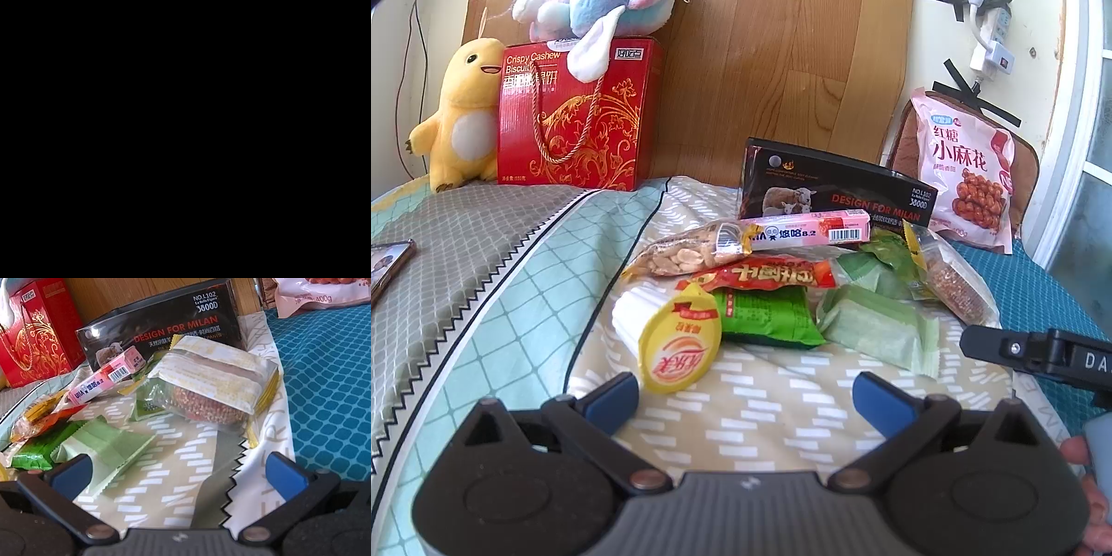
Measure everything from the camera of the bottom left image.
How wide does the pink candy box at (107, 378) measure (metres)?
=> 0.023 m, roughly.
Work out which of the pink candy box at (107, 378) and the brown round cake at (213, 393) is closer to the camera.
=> The brown round cake, I think.
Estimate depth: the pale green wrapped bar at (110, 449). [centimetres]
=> Roughly 18.2 cm.
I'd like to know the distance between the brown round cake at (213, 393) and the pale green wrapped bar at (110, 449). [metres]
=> My estimate is 0.083 m.
